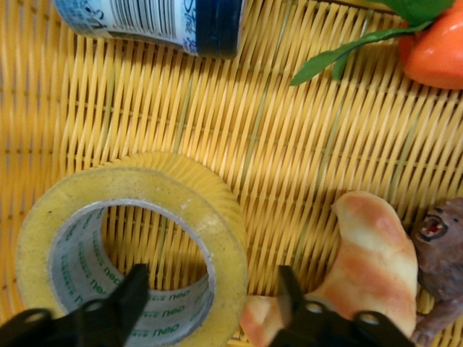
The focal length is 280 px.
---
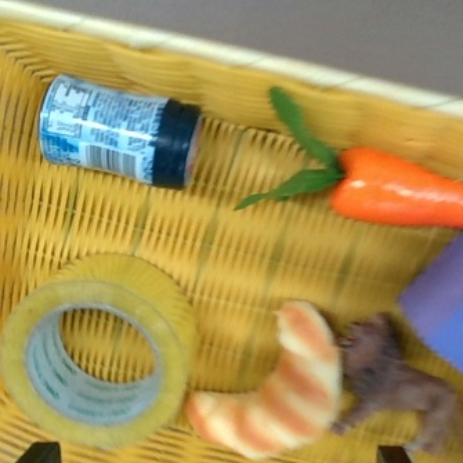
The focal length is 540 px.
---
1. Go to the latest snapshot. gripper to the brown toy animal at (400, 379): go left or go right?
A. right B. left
A
